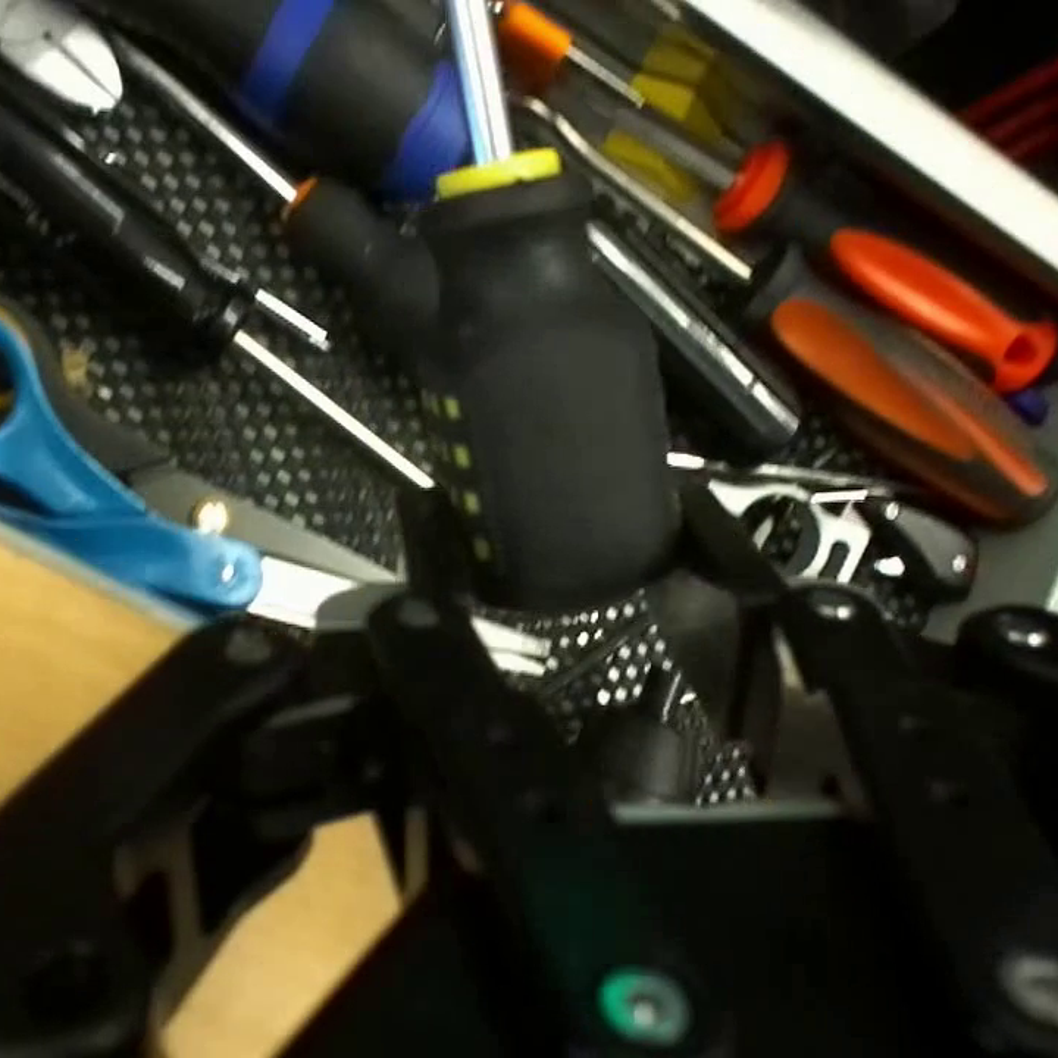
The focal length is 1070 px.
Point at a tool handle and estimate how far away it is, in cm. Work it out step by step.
Position in the image: (923, 413)
Endpoints: (753, 293), (1052, 500)
Apparent size = √((1052 − 753)² + (500 − 293)²) = 364 px
Actual size ≈ 12.0 cm
Depth = focal length × actual size ÷ apparent size = 1070 × 12.0 ÷ 364 = 35.3 cm
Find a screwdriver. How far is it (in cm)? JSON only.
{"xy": [2, 149], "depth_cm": 25.4}
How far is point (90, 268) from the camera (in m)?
0.274
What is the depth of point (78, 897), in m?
0.086
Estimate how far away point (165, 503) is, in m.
0.313
